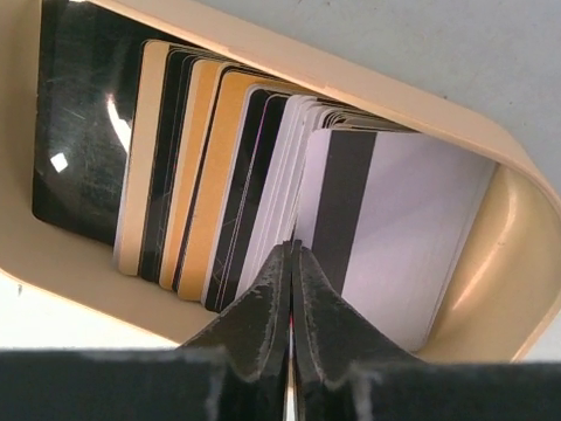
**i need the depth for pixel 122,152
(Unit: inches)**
6.6 in

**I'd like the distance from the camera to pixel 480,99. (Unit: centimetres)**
15.6 cm

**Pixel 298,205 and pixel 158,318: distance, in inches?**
2.7 in

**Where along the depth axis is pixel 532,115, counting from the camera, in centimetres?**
15.4 cm

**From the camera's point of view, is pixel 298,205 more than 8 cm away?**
Yes

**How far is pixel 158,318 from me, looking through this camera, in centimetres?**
17.6 cm

